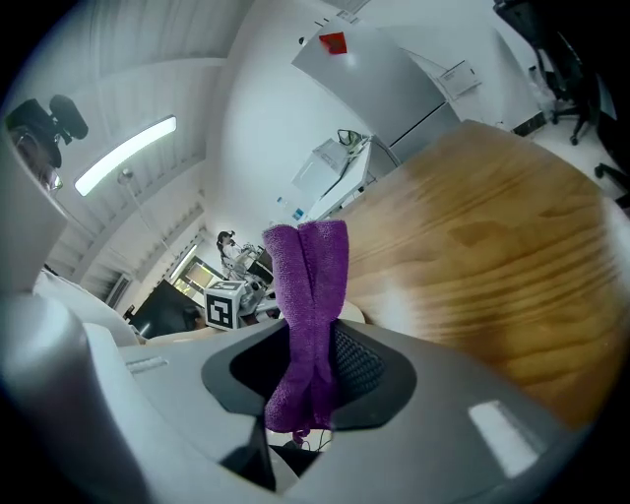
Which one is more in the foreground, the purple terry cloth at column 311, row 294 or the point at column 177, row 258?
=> the purple terry cloth at column 311, row 294
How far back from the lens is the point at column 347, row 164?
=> 1.109 m
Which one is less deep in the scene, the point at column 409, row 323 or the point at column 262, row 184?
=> the point at column 409, row 323
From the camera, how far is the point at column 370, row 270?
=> 0.258 m
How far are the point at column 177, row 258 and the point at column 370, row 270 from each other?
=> 5.720 m
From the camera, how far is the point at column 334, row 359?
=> 0.092 m
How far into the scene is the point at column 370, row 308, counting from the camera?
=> 0.205 m
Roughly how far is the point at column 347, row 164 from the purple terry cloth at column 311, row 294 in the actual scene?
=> 1.271 m
